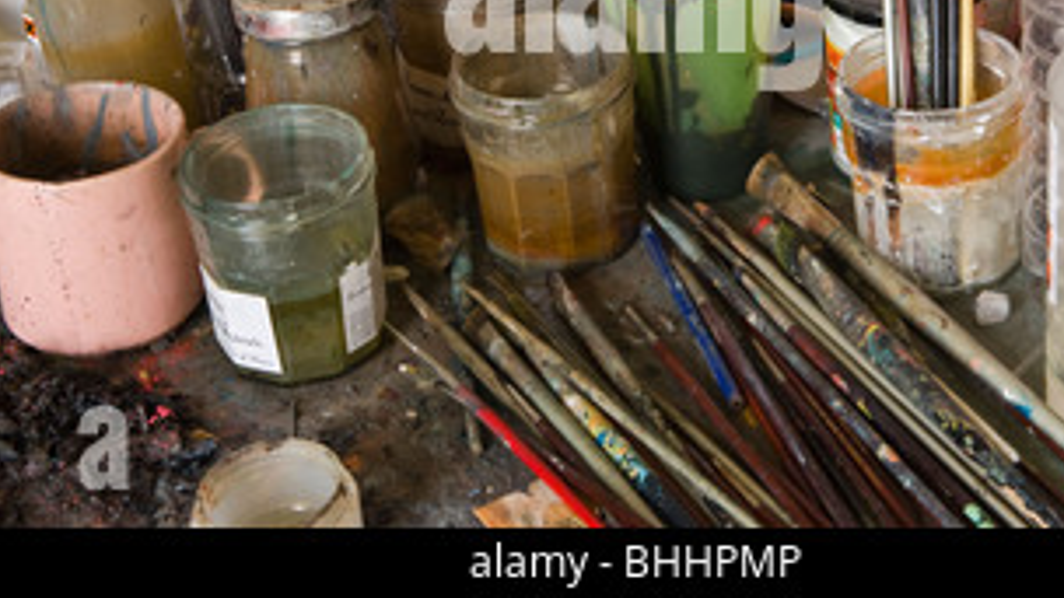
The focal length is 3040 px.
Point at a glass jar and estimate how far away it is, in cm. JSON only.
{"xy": [288, 239], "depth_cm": 116.3}
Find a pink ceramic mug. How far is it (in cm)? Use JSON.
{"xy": [89, 218], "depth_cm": 117.8}
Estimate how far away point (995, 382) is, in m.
1.14
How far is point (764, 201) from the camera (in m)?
1.25
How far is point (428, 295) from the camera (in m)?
1.23
